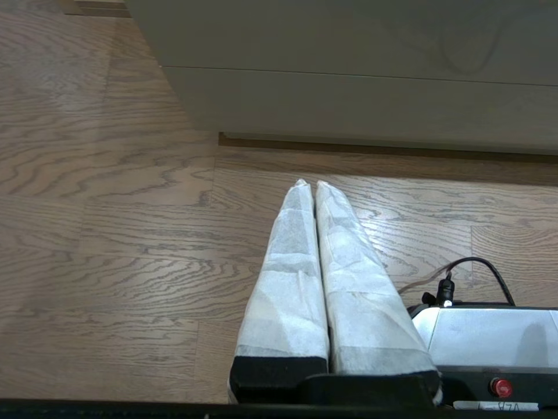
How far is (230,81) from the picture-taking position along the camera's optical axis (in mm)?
646

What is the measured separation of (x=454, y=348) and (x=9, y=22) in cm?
132.8

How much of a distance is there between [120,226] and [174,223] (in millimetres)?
131

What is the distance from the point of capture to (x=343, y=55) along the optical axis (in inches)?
21.75

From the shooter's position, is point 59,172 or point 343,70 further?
point 59,172

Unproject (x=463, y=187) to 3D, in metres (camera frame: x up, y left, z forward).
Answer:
(0.053, -0.446, 0.915)

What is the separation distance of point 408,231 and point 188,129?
595 millimetres

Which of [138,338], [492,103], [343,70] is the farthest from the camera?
[138,338]

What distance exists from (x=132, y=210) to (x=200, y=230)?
0.568ft

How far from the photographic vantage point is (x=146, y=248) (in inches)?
35.34

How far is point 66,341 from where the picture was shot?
857 millimetres

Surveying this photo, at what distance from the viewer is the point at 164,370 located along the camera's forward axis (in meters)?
0.839

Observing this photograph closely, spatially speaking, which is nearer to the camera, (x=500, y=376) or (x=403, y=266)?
(x=500, y=376)

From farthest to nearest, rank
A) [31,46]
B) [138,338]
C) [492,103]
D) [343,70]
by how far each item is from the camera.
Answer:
1. [31,46]
2. [138,338]
3. [492,103]
4. [343,70]

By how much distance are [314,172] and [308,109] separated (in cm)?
23.1

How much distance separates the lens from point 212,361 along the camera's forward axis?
84.0cm

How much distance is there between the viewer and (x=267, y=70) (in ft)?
1.969

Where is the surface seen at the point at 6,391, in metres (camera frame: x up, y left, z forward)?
(-0.394, 0.589, 0.809)

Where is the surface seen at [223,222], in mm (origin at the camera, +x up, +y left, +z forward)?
(-31, 132, 907)

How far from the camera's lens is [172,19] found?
0.499 metres

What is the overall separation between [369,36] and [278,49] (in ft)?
0.425

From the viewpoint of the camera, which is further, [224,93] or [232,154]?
[232,154]

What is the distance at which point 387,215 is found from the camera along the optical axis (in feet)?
2.964
